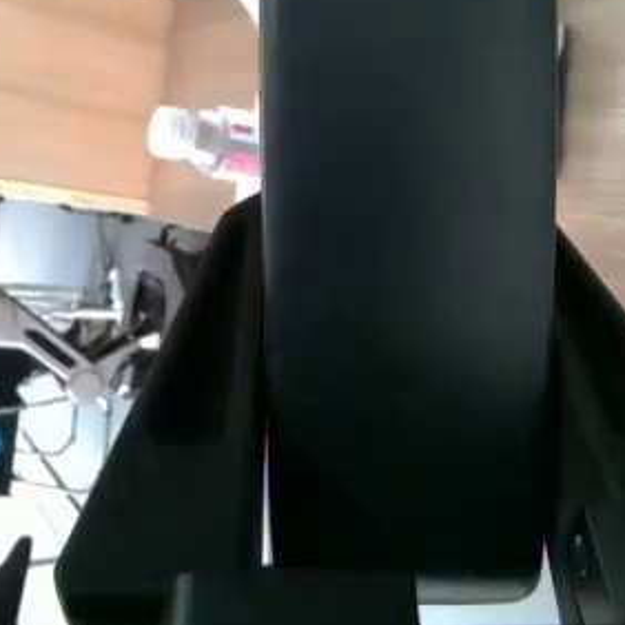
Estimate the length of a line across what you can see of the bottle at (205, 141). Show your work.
Real size ~ 4.9 cm
Edge pixels: (205, 109), (205, 173)
Size in pixels = 173 - 109 = 64 px
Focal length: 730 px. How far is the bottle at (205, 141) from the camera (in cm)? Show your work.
Distance from the camera = focal length * real size / size in pixels = 730 * 4.9 / 64 = 55.9 cm
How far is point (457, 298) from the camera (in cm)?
8.7
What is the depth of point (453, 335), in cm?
8.8
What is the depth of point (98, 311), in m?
3.110
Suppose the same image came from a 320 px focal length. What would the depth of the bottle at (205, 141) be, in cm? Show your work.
Distance from the camera = focal length * real size / size in pixels = 320 * 4.9 / 64 = 24.5 cm
